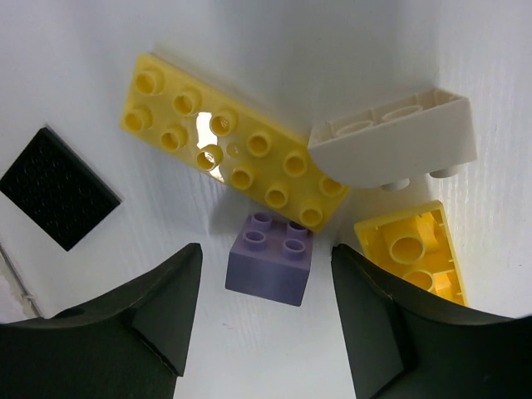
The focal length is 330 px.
Starting above the black square at (48, 182), does the gripper need to move left in the image to reach the small yellow lego at (178, 114)?
no
If the gripper were directly over the small yellow lego at (178, 114) but should be over the black square at (48, 182), which way should it shift to correct the error, left or right?
left
